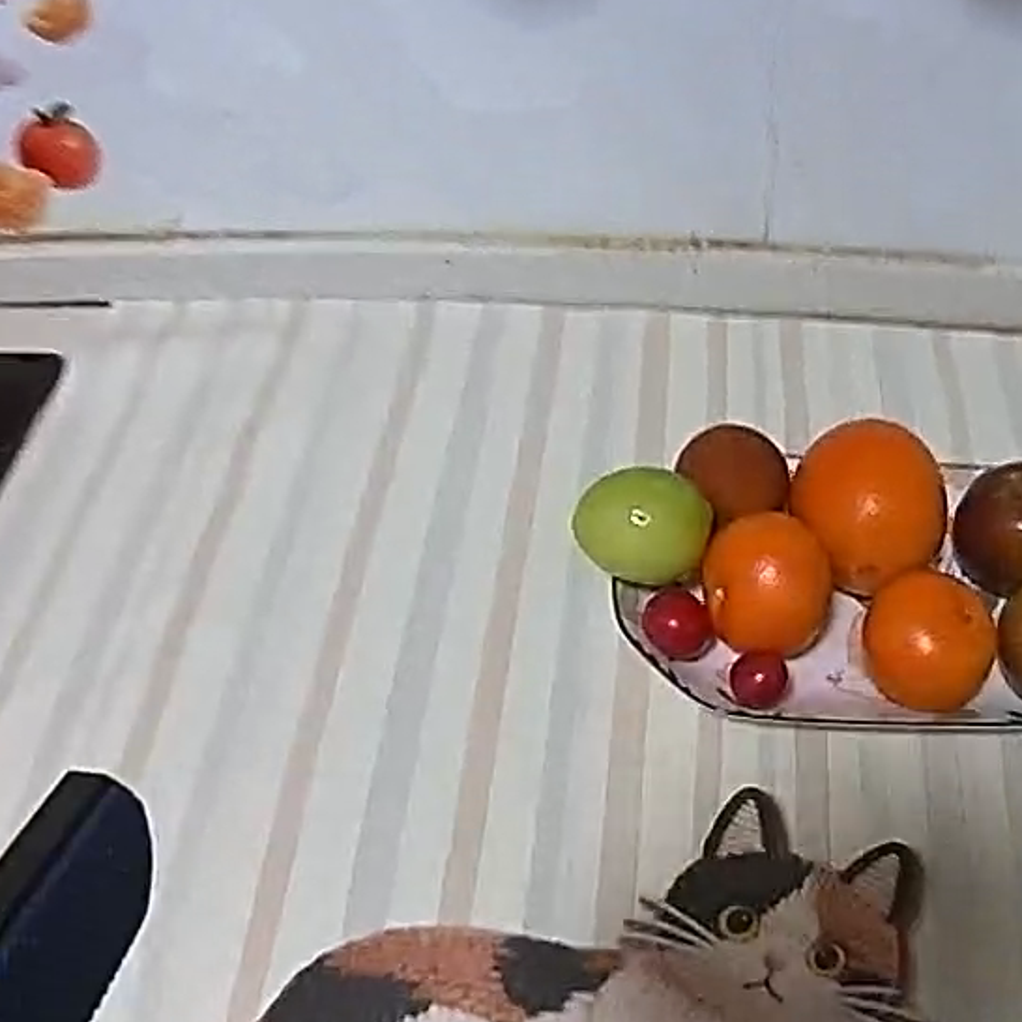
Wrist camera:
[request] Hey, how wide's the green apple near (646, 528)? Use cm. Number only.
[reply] 6.2
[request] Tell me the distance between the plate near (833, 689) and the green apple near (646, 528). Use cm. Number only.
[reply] 11.6
